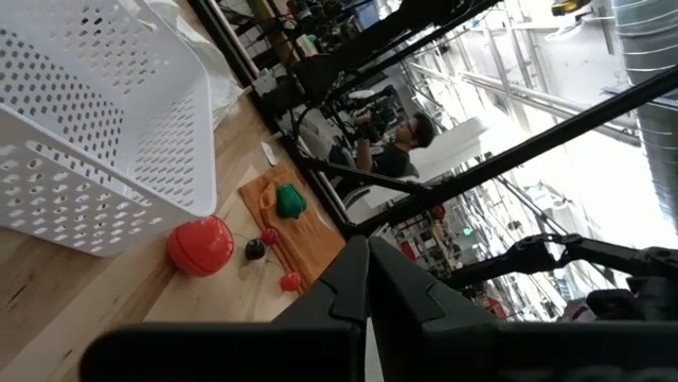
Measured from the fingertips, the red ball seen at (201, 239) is 0.22 metres away.
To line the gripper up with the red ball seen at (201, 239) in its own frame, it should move 0.13 metres to the left and 0.08 metres down.
